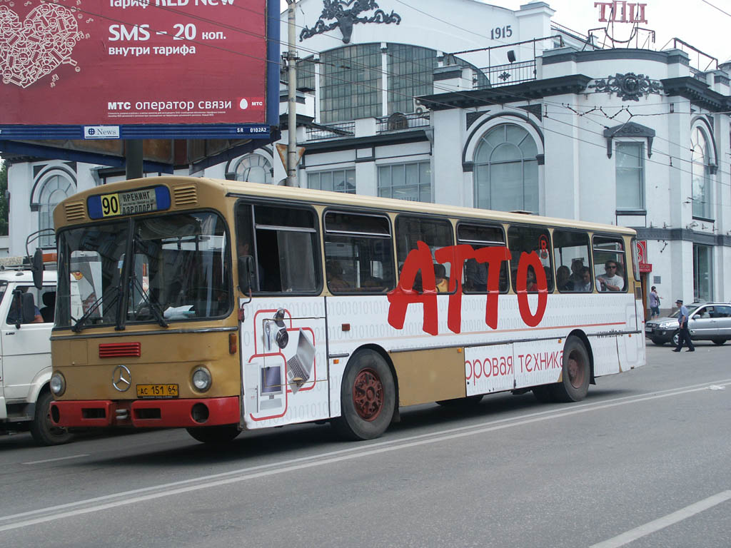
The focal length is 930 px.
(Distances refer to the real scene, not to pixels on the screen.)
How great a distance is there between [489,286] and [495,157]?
25958 millimetres

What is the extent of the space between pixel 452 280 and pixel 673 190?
94.4 feet

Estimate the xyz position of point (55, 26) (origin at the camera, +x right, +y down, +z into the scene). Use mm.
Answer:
(-6495, -5180, 19453)

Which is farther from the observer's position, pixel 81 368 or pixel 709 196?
pixel 709 196

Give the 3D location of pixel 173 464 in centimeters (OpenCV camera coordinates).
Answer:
(-200, 199, 968)

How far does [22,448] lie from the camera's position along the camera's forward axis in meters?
12.4

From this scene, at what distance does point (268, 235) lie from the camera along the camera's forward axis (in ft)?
31.9

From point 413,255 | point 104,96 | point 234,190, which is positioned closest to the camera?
point 234,190

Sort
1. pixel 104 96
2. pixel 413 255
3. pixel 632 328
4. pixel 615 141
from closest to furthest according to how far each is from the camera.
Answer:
pixel 413 255 → pixel 632 328 → pixel 104 96 → pixel 615 141

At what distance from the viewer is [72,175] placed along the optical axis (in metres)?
43.6

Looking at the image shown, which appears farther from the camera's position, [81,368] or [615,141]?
[615,141]

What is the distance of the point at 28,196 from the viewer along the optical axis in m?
44.5

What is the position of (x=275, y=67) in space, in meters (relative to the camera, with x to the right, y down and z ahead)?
(-1.94, -4.43, 19.92)

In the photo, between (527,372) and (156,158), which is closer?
(527,372)

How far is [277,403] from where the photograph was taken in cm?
959

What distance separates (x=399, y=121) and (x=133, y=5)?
880 inches

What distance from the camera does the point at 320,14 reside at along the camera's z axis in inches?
1869

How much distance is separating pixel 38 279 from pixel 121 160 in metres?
12.2

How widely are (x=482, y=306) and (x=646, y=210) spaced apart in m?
26.8

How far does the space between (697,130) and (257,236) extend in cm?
3503

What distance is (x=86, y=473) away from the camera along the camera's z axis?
9.37 meters

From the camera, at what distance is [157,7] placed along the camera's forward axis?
19.8 metres

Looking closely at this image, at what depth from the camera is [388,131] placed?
40.0m
